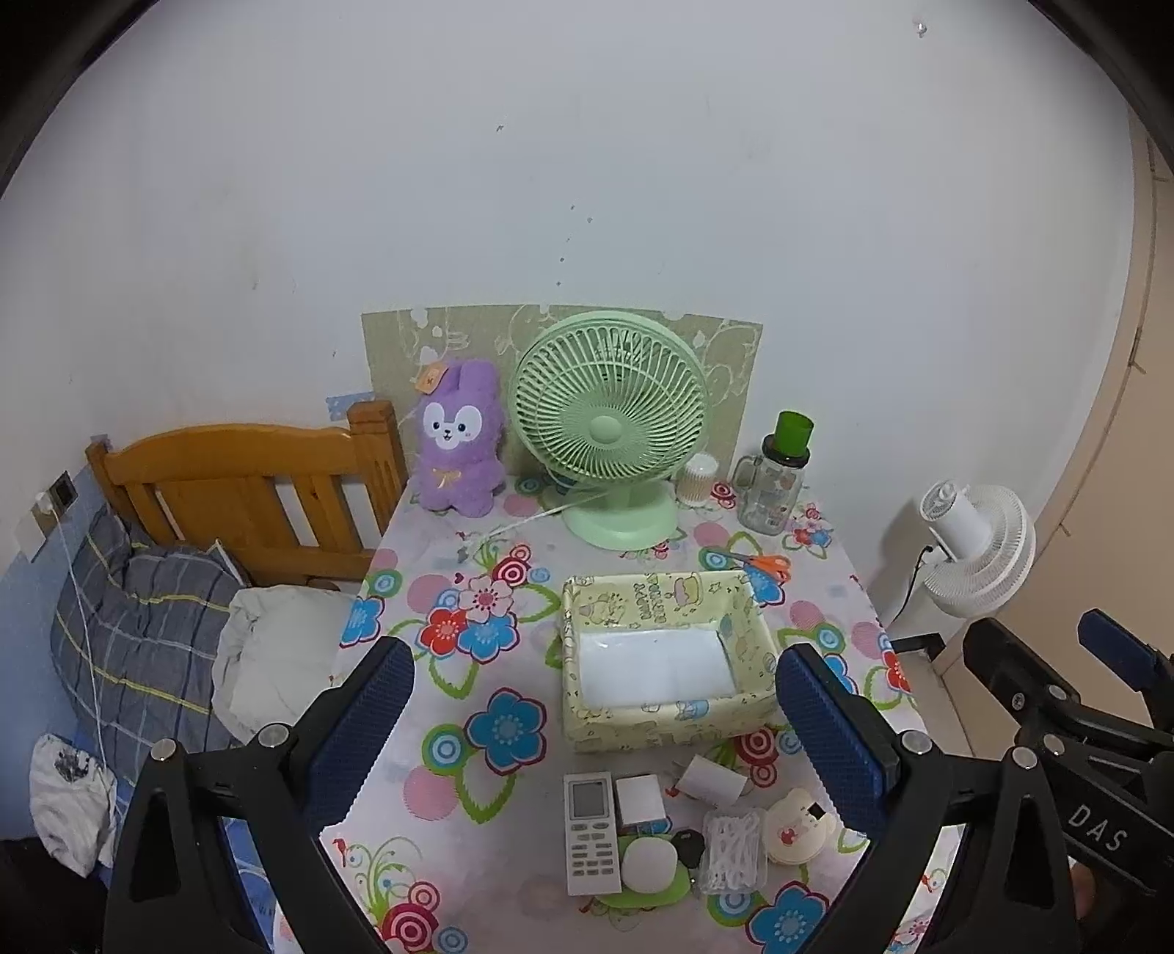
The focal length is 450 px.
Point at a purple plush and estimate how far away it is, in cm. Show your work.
Position in the image: (462, 419)
Edges: (460, 362), (460, 512)
Size in the image = 512 - 362 = 150 px
Physical size ≈ 22.1 cm
Distance from the camera = focal length × physical size / size in the image = 450 × 22.1 / 150 = 66.3 cm
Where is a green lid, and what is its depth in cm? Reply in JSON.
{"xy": [792, 432], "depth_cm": 56.5}
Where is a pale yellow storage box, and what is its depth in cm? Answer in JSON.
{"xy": [642, 601], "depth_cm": 47.7}
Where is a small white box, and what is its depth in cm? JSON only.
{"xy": [637, 793], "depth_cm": 35.1}
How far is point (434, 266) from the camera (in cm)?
53.0
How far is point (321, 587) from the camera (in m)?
0.858
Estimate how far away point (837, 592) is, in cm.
57.7
